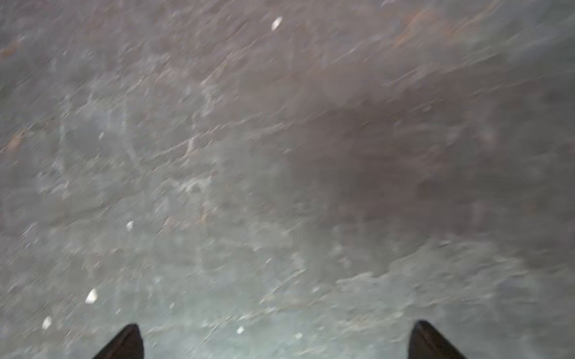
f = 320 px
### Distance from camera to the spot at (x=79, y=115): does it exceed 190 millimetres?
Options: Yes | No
Yes

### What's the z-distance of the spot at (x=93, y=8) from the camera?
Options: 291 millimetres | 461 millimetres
291 millimetres

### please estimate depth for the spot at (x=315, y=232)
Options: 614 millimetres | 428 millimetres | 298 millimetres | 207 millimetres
207 millimetres

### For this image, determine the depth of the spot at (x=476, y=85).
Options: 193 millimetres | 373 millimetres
193 millimetres

